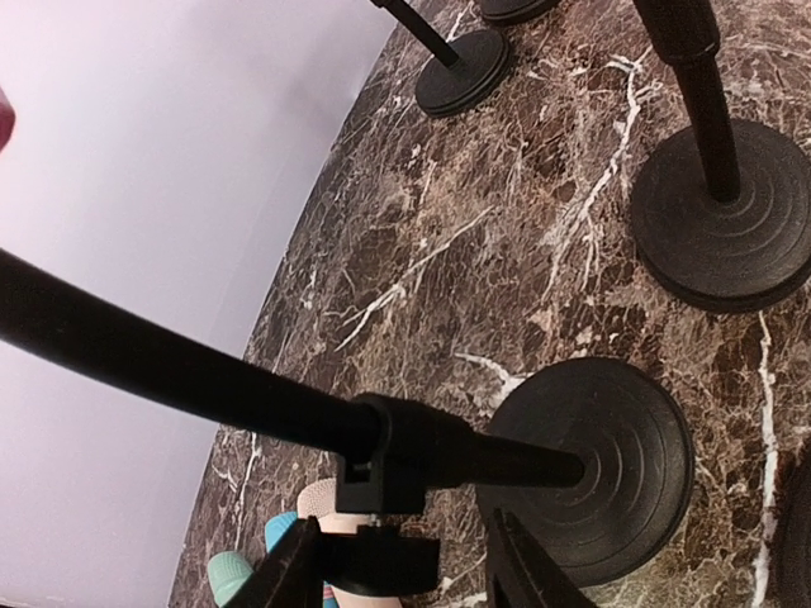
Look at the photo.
Looking at the image, how far left or right of the fingertips is the tall stand seen at 722,190, in cm? Format: JSON Count right as positive.
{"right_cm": 14.6}
Along the gripper's pointing direction, would the beige microphone seen at 317,499 lie beyond a 6 cm advance? Format: JSON
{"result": true}
Measure how far the tall stand seen at 722,190 sits above or below the gripper's centerline in the wrist view. [cm] Format: JSON Use signs: + is up.
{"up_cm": 7.2}
is the beige microphone seen at 317,499 left of the jaws
Format: JSON
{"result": true}
find the forward offset of the tall stand seen at 722,190 from the fingertips along the gripper's pointing direction
[cm] Format: JSON
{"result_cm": 10.1}
